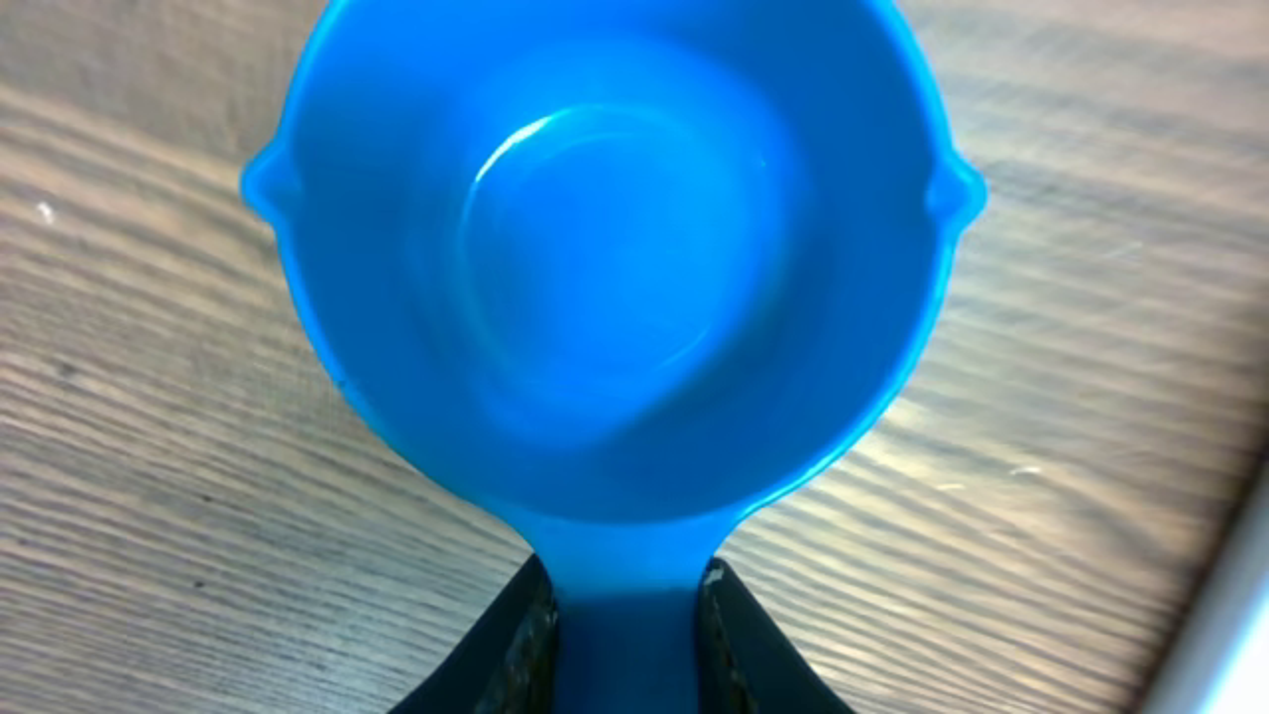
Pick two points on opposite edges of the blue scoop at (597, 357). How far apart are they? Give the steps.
True size ~ 7.8 cm
Edge pixels: (322, 357), (915, 357)
Size in pixels = 915 - 322 = 593 px
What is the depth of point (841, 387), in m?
0.091
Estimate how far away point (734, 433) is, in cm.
10.2
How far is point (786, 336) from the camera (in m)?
0.109
